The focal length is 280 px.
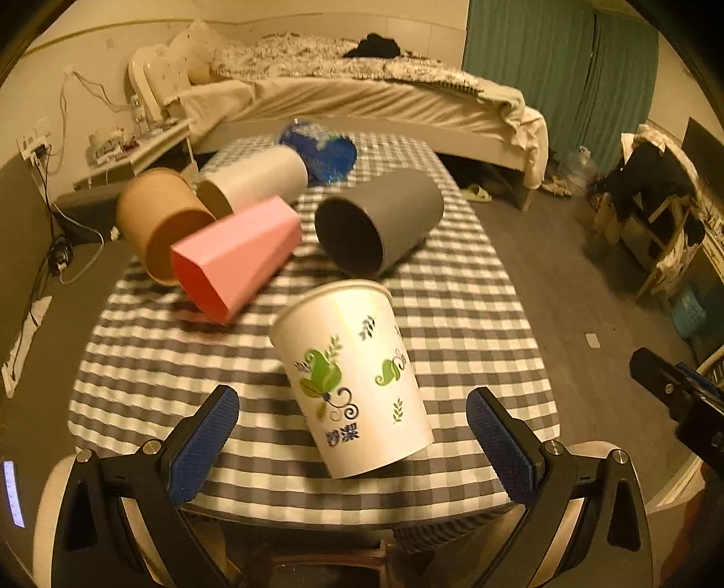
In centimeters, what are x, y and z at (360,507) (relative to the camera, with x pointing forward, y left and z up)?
(12.4, -0.5, -10.7)

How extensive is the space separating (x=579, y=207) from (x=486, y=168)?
982 mm

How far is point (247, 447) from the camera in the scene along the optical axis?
0.462 feet

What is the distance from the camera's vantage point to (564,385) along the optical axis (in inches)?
27.39

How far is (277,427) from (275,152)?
0.251 metres

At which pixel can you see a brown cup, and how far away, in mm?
(159, 226), 162 mm

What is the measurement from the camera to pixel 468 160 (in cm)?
147.4

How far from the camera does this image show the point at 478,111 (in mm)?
947

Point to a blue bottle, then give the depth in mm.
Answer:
(321, 149), 275 mm

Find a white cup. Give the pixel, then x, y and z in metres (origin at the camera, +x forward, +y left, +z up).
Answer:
[254, 181], at (0.221, 0.087, 0.115)

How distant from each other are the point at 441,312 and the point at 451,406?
75 millimetres

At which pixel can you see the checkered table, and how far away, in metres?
[466, 317], 0.206 metres

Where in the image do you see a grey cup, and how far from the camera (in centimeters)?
(380, 222), 17.8 centimeters

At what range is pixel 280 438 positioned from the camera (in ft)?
0.479

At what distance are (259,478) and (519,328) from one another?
0.219 meters

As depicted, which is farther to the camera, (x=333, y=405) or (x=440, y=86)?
(x=440, y=86)

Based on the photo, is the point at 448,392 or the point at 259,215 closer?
the point at 448,392

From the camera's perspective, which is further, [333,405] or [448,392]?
[448,392]

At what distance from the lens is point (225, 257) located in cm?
16.0

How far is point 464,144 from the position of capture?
1.076 meters

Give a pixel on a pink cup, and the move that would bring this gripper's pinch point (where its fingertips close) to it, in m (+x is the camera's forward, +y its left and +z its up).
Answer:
(235, 258), offset (0.036, 0.074, 0.068)

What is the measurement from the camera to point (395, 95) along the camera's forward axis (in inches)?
36.94

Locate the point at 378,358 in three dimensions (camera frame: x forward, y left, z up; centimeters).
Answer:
(11.7, -1.1, -2.1)
